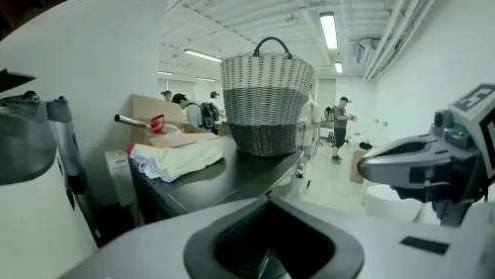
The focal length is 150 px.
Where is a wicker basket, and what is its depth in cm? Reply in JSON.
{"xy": [266, 89], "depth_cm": 55.6}
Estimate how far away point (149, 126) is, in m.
0.856
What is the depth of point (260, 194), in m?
0.349
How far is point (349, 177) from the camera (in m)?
2.539
